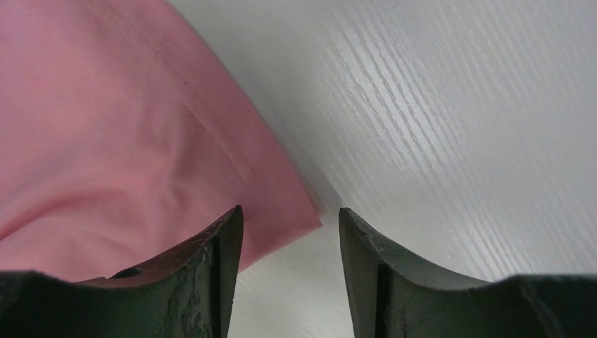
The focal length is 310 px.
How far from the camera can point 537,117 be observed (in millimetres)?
137

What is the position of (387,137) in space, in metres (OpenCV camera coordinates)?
(0.041, -0.016, 0.142)

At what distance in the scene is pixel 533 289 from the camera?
0.033 metres

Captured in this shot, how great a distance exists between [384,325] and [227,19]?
0.125 m

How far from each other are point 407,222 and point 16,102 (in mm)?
195

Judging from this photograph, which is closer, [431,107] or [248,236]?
[431,107]

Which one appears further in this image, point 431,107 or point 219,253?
point 431,107

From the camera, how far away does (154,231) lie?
0.155 meters

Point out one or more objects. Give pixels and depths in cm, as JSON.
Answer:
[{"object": "pink t-shirt", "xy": [127, 141], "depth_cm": 14.4}]

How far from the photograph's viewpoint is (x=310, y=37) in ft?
0.421

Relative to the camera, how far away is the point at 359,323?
0.103m

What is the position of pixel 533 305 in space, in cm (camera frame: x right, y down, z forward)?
(2.6, 1.5, 3.3)

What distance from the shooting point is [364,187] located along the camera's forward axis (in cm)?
14.9

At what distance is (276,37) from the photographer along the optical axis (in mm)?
129

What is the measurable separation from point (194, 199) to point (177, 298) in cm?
9.2

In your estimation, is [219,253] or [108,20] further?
[108,20]

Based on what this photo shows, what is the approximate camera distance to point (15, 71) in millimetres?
134
